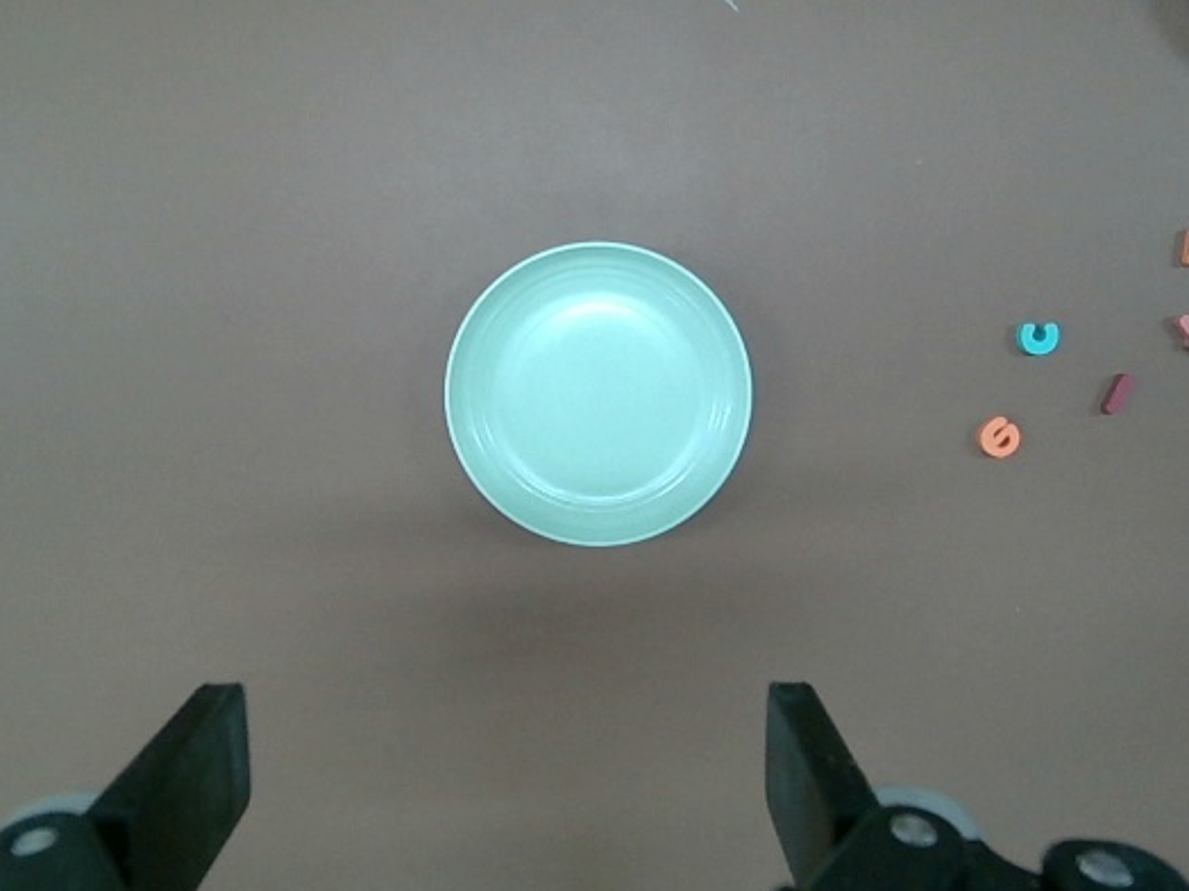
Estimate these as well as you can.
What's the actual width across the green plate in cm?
19.6

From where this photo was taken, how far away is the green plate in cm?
58.1

